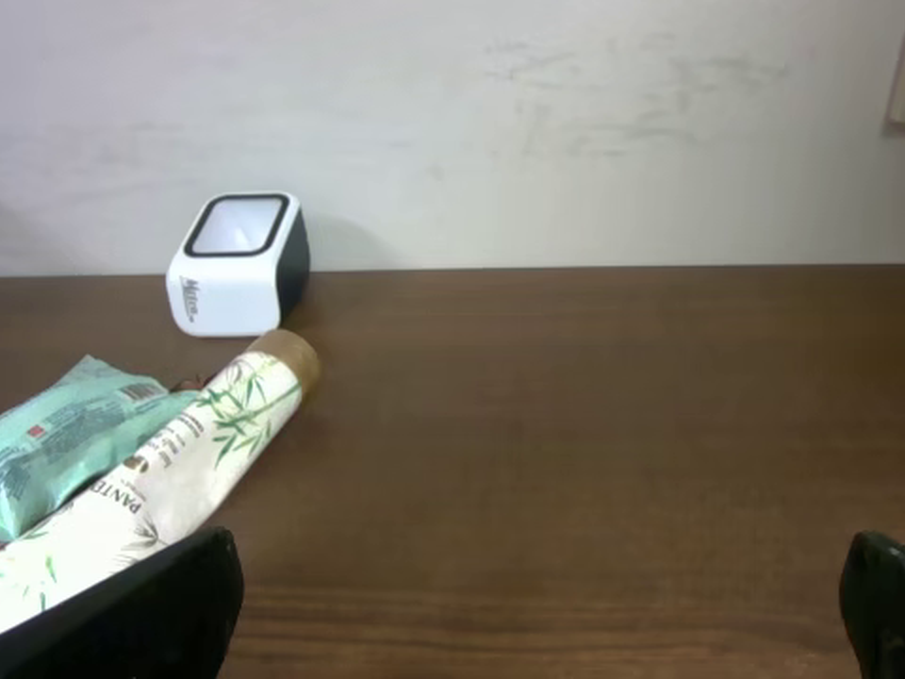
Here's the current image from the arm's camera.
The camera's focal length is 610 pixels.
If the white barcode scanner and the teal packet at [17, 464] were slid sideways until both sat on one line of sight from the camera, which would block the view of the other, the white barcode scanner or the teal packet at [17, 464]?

the teal packet

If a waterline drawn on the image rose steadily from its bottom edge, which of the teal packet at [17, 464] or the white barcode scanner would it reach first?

the teal packet

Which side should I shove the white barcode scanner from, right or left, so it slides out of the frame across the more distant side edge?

left

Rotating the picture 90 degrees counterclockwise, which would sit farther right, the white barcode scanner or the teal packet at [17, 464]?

the teal packet

